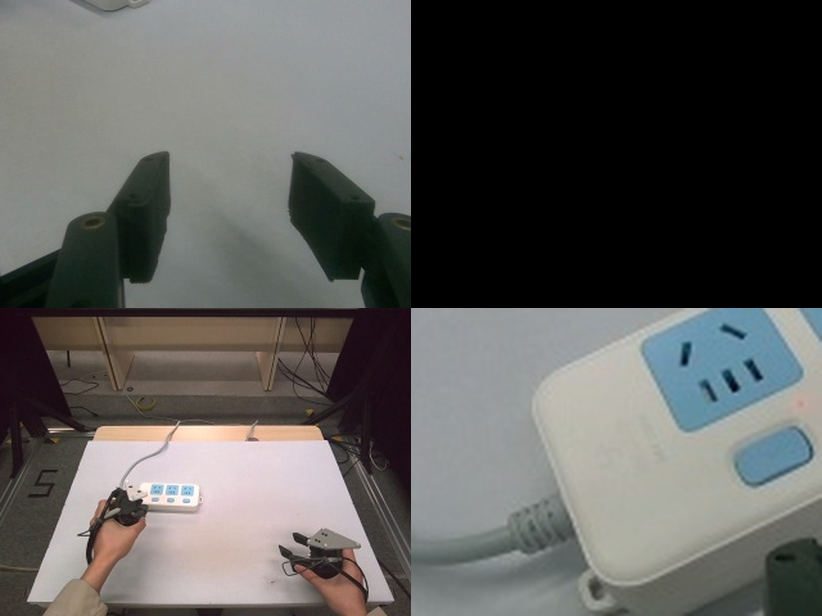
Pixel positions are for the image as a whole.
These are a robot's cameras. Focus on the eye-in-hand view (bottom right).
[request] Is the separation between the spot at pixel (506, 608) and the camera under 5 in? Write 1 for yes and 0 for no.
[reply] 0
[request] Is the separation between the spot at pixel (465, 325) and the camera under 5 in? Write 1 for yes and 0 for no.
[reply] 0
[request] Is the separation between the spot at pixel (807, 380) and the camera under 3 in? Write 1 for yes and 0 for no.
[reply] 0
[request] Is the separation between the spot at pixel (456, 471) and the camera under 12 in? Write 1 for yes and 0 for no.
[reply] 1
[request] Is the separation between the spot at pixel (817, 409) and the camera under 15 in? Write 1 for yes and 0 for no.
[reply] 1
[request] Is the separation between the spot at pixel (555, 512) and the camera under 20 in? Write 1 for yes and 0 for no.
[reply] 1
